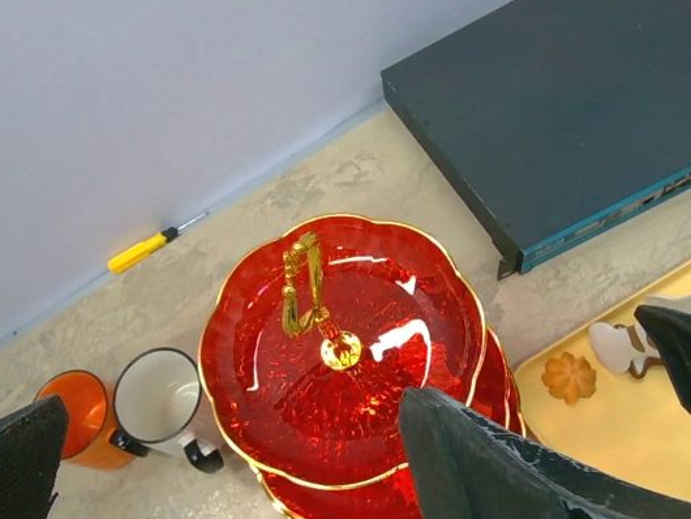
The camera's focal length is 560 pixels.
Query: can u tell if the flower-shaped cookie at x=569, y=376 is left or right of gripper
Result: I'm going with right.
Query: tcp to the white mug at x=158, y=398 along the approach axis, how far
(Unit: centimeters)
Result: 21.5 cm more.
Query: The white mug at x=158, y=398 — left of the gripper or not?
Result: Yes
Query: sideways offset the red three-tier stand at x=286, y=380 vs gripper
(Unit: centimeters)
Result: It's 1.6 cm to the right.
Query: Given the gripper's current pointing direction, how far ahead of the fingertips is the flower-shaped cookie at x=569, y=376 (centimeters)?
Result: That'd be 20.1 cm.
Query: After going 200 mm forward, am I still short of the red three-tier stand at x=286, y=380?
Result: No
